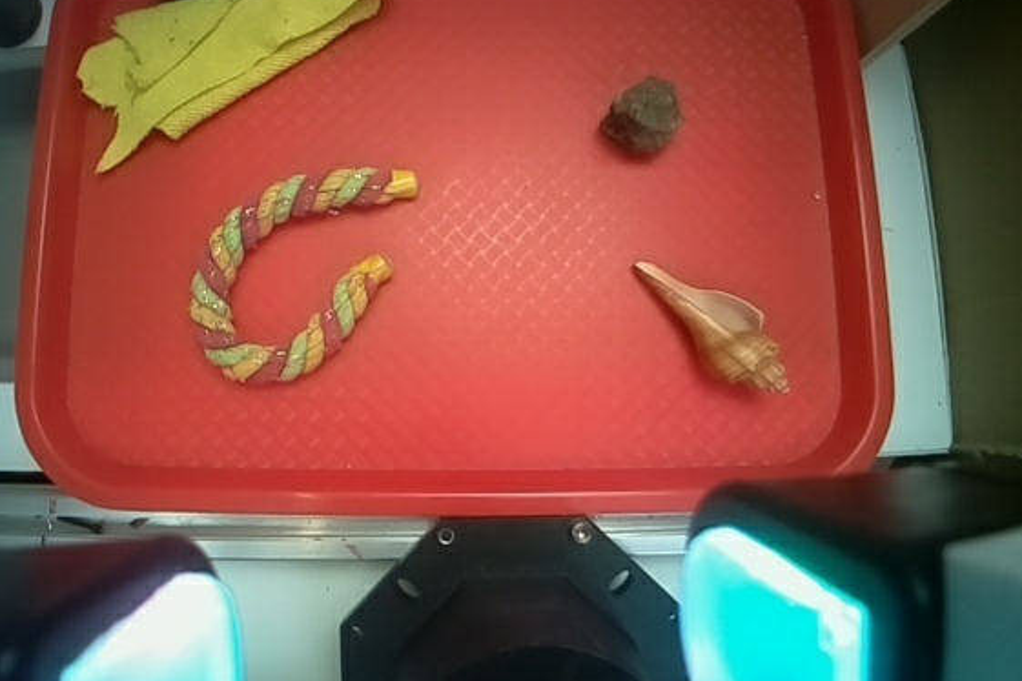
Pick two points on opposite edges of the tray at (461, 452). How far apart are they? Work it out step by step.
Real size ≈ 41.0 cm
Opposite edges: (30, 210), (873, 210)
Apparent size = 873 - 30 = 843 px
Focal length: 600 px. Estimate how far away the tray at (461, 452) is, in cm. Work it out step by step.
Depth = focal length × real size / apparent size = 600 × 41.0 / 843 = 29.2 cm
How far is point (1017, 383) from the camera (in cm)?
25.5
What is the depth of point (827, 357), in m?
0.289
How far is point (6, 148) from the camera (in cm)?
29.8
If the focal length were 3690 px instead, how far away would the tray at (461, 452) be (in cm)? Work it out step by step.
Depth = focal length × real size / apparent size = 3690 × 41.0 / 843 = 179.5 cm
